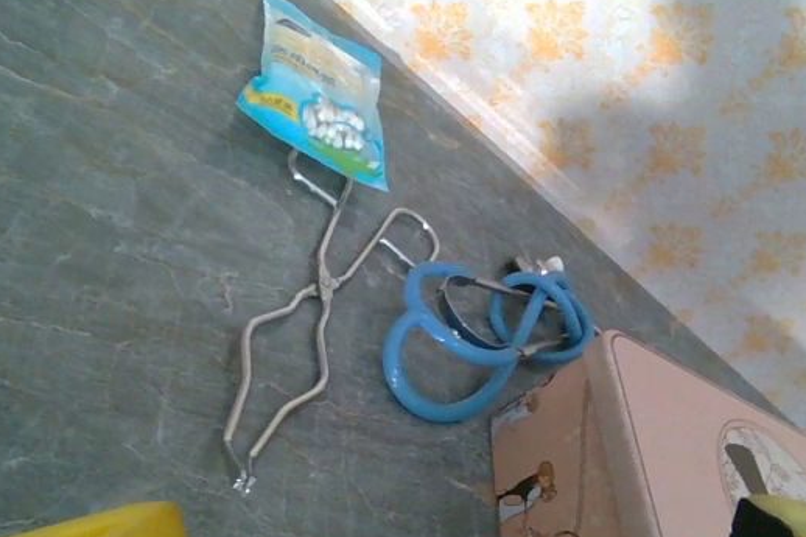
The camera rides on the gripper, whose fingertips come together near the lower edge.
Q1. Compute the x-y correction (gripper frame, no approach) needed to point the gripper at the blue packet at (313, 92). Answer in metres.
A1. Shift 0.086 m to the left and 0.027 m up.

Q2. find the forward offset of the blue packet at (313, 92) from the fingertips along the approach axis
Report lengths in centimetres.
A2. Looks like 30.7 cm.

